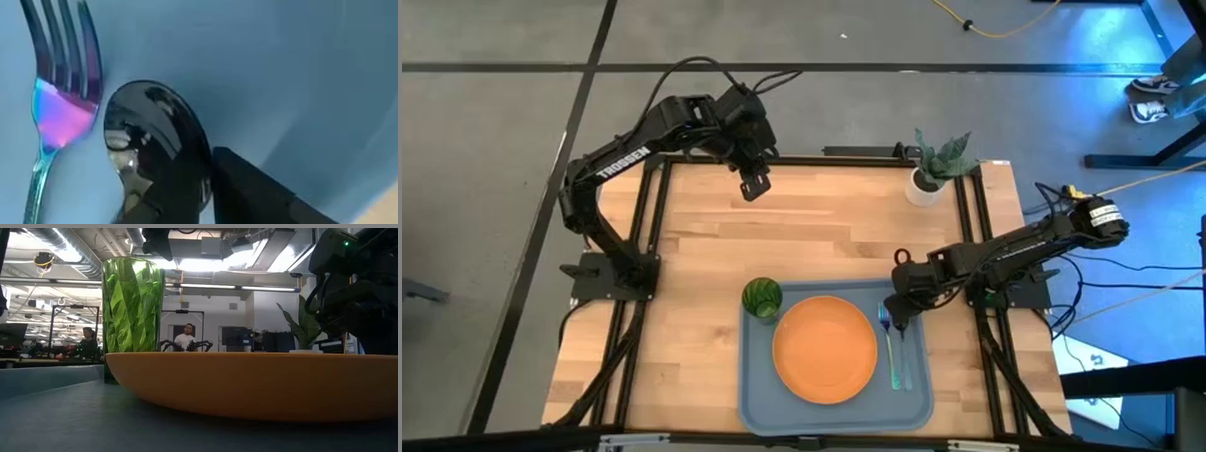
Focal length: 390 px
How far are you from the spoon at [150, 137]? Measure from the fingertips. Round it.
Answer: 2 cm.
